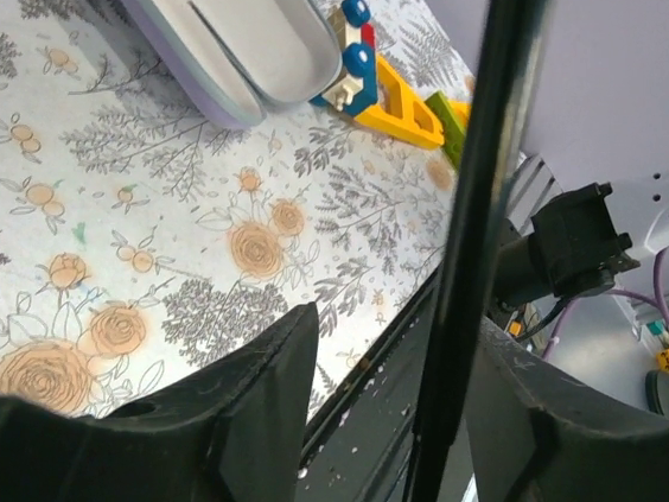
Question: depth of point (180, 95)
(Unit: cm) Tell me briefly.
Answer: 37.0cm or so.

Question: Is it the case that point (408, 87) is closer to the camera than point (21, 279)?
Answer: nope

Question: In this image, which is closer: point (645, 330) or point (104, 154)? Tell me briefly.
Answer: Closer: point (104, 154)

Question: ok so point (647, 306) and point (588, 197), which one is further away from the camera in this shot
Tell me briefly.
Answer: Farther: point (647, 306)

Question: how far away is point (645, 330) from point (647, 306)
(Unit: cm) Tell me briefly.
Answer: Looks like 3.7cm.

